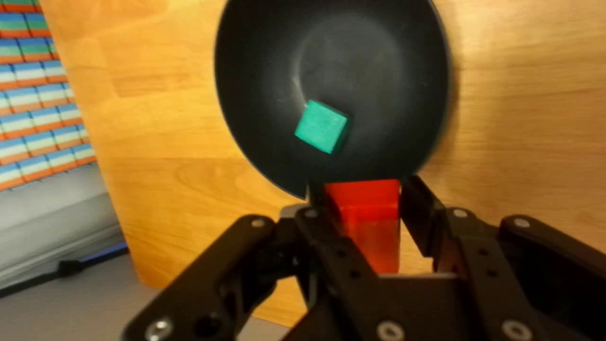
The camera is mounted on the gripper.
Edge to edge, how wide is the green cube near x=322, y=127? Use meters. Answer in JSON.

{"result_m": 0.040}

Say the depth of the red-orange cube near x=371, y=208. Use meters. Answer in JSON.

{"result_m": 0.145}

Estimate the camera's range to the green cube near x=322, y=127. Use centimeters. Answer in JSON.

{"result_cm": 28.4}

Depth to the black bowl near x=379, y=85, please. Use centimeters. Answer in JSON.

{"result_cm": 27.3}

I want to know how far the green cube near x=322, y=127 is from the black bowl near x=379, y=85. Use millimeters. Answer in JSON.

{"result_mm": 56}

